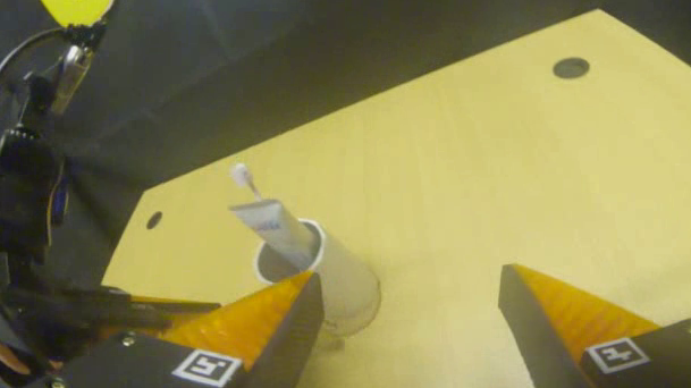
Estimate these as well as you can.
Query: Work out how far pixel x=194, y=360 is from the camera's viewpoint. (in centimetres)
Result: Approximately 8.4 centimetres.
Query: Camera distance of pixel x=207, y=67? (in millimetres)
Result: It's roughly 632 millimetres from the lens.
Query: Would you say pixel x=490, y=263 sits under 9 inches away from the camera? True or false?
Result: False
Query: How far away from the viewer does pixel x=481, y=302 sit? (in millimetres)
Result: Its depth is about 296 millimetres.
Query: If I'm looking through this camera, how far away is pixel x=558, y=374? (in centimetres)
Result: It's about 8.1 centimetres away.
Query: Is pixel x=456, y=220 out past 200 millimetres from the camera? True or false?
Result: True
